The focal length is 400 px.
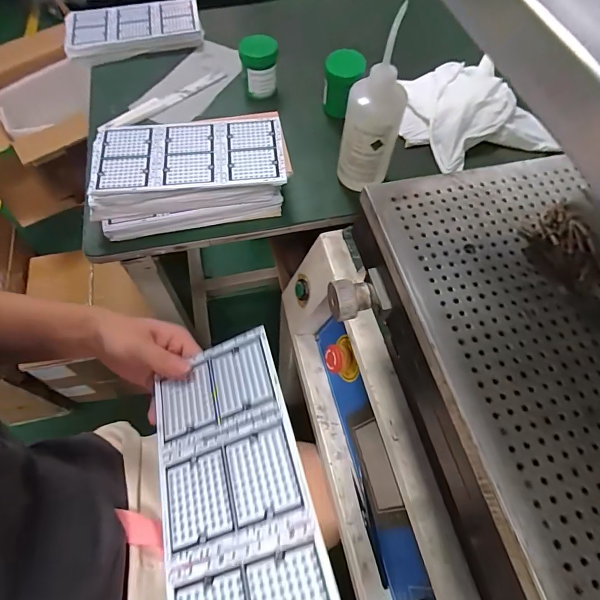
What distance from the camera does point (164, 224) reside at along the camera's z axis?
543mm

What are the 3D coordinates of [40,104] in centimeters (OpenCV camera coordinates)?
(-80.6, -60.6, 119.2)

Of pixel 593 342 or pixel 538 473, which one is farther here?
pixel 593 342

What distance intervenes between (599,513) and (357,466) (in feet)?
1.064

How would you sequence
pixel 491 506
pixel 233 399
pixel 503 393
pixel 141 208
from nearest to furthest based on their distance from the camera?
pixel 491 506
pixel 503 393
pixel 233 399
pixel 141 208

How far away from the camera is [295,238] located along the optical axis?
114.6cm

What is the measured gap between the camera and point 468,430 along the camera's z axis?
248 mm

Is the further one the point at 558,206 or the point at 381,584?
the point at 381,584

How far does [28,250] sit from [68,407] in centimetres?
44.2

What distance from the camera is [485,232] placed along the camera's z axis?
32.0cm

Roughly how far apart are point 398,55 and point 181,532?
2.569ft

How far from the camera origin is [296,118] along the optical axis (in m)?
0.693

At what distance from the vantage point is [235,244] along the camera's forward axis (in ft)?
3.828

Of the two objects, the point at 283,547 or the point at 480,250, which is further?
the point at 480,250

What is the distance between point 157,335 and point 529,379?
30.9 cm

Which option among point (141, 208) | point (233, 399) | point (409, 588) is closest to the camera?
point (233, 399)

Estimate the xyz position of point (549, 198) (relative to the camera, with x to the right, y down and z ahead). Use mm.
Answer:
(208, -85, 342)

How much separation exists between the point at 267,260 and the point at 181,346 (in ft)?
2.796

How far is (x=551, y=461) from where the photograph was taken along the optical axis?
0.782 feet

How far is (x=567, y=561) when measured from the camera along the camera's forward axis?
214 millimetres

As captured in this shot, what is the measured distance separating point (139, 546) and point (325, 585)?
0.283 meters

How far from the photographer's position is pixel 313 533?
0.850ft

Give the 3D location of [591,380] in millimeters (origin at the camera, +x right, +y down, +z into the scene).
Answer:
(187, 52, 264)
